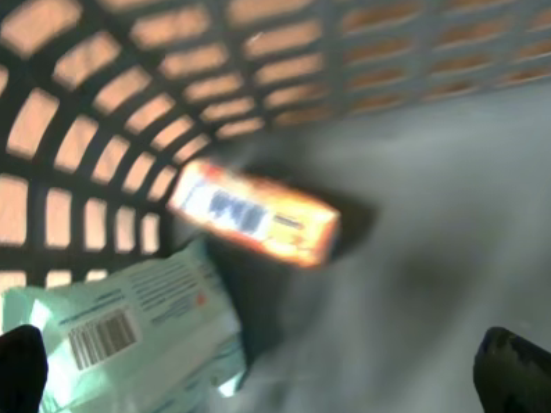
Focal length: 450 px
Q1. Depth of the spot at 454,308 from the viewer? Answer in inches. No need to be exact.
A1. 9 inches

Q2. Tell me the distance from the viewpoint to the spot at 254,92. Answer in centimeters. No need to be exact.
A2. 20 centimeters

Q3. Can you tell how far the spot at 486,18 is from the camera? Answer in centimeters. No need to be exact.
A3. 17 centimeters

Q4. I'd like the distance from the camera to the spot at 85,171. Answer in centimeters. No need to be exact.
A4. 20 centimeters

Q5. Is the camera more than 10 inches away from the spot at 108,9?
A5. no

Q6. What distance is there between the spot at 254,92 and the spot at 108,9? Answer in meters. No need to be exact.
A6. 0.08 meters

